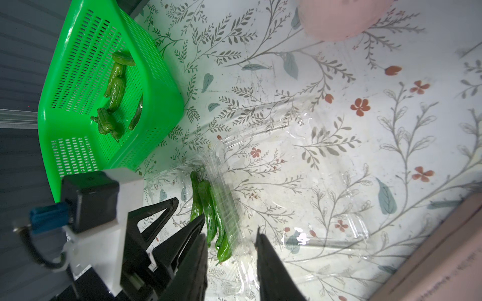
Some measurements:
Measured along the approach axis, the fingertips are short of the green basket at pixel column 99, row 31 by 0.32 meters.
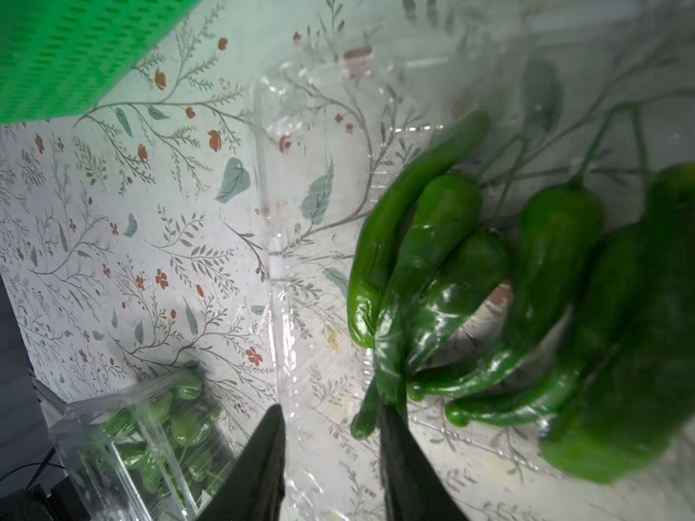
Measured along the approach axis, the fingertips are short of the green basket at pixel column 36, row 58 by 0.10 meters.
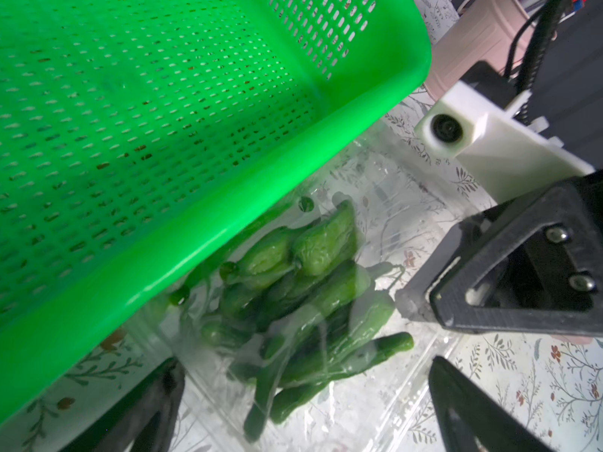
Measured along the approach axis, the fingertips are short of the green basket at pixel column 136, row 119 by 0.12 meters.
